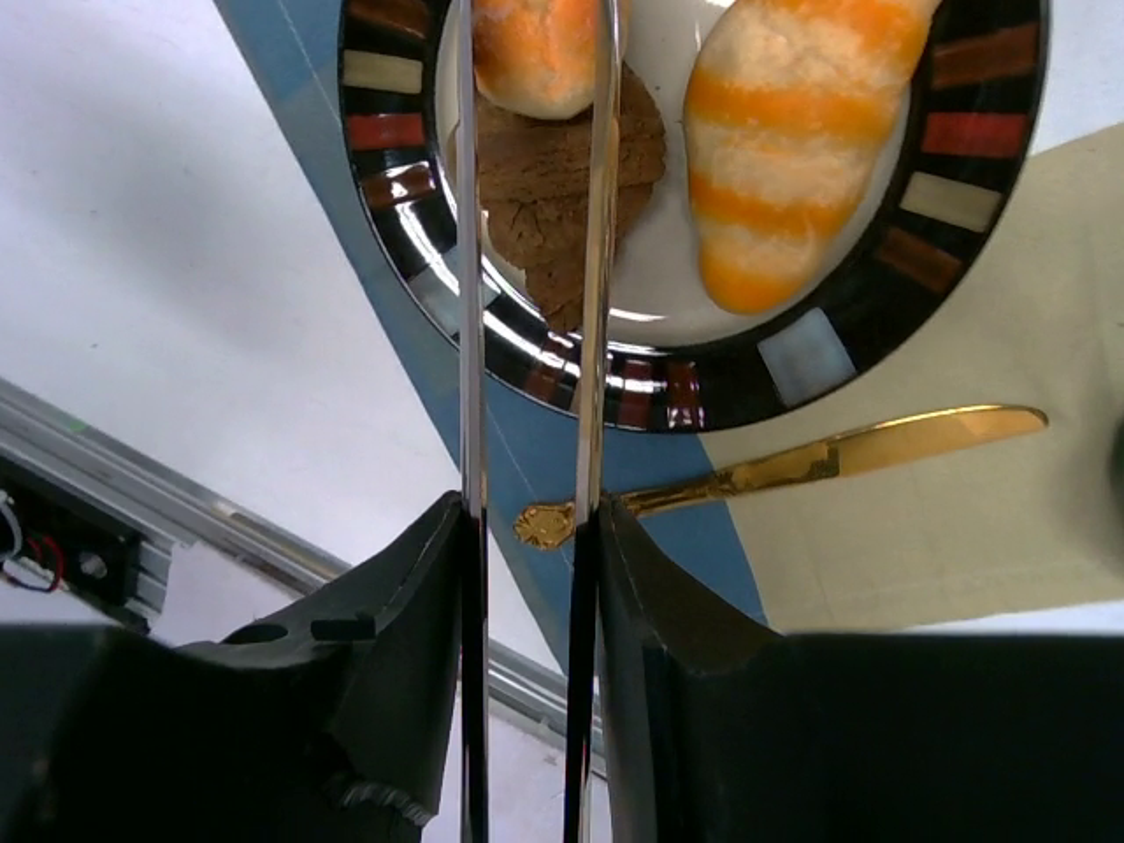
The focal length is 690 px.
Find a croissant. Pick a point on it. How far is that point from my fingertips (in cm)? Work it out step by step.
Where the fingertips would meet: pixel (533, 508), depth ≈ 14.9 cm
Croissant: pixel (798, 83), depth ≈ 18.6 cm
Forward = object depth − fingertip depth = 18.6 − 14.9 = 3.7 cm
Right of the fingertips ≈ 7.1 cm
Down from the fingertips ≈ -11.2 cm
Straight-line distance = √(forward² + right² + down²) = √(3.7² + 7.1² + (-11.2)²) = 13.8 cm
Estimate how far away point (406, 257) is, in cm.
26.9
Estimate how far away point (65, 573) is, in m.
0.454
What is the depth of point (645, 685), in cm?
6.2
